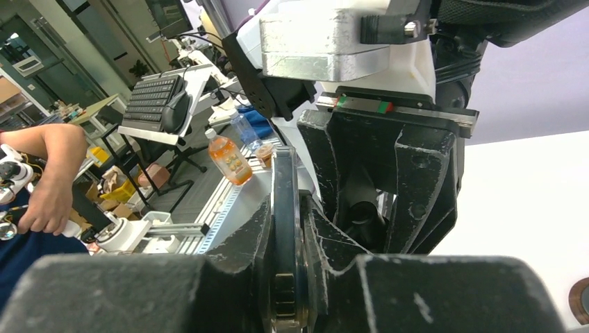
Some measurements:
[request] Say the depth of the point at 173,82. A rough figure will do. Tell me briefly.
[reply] The z-distance from the camera to the point at 173,82 is 0.7 meters.
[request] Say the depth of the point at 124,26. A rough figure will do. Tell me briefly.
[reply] The z-distance from the camera to the point at 124,26 is 4.9 meters.
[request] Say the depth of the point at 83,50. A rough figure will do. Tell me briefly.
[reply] The z-distance from the camera to the point at 83,50 is 4.9 meters.
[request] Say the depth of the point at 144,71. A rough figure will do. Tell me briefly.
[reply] The z-distance from the camera to the point at 144,71 is 5.3 meters.
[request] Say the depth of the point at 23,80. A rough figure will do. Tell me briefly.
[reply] The z-distance from the camera to the point at 23,80 is 4.8 meters.
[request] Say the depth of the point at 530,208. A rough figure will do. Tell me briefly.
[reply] The z-distance from the camera to the point at 530,208 is 0.5 meters.
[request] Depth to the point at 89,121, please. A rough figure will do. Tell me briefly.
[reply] The point at 89,121 appears at a camera distance of 3.9 meters.
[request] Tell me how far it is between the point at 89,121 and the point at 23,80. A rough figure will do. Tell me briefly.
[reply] The point at 89,121 and the point at 23,80 are 2.0 meters apart.
